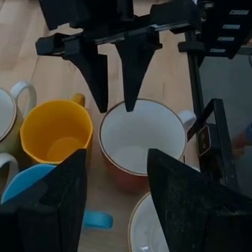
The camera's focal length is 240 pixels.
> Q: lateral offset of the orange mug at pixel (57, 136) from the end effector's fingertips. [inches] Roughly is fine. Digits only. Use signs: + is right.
-3
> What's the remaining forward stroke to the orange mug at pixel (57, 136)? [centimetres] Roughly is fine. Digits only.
24
